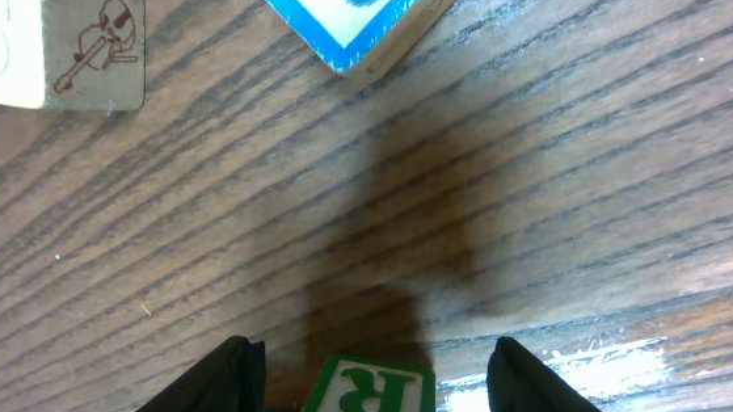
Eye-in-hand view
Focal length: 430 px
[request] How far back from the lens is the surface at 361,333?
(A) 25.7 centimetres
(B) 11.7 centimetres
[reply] B
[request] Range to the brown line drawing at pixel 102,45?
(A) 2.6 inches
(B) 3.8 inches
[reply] B
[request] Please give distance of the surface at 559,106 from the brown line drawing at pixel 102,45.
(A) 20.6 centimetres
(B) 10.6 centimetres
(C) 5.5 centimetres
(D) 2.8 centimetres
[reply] B
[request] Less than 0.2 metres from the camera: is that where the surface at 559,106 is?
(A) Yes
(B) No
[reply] A
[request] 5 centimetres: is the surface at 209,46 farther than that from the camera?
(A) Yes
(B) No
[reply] A
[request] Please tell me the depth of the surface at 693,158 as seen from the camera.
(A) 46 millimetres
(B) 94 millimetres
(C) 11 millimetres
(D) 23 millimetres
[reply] B
